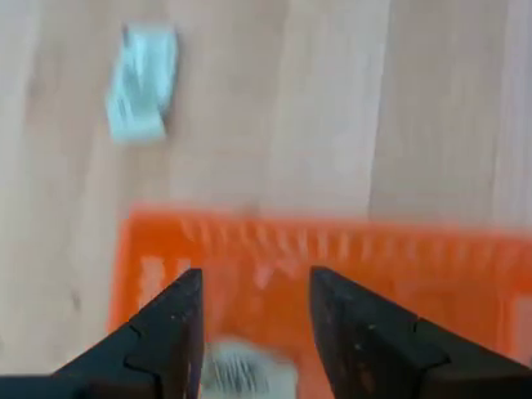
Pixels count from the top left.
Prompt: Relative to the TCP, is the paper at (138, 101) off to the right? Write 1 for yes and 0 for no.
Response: 0

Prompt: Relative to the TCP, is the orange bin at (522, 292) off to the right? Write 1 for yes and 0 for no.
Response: 1

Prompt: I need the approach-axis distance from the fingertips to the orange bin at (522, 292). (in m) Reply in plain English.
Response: Along the gripper's pointing direction, the orange bin at (522, 292) lies ahead of the fingertips by 0.034 m.

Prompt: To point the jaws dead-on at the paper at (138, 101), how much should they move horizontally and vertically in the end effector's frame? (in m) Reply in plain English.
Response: In gripper coordinates, pointing the fingers straight at the paper at (138, 101) calls for a shift of 0.049 m left and 0.034 m up.

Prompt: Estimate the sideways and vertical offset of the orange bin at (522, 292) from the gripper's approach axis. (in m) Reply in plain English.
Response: To center the orange bin at (522, 292) on the tool axis, the gripper moves 0.101 m right and 0.025 m down.

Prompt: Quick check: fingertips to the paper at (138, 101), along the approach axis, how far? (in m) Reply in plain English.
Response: Only counting the approach direction, the paper at (138, 101) is forward of the fingertip plane by 0.121 m.

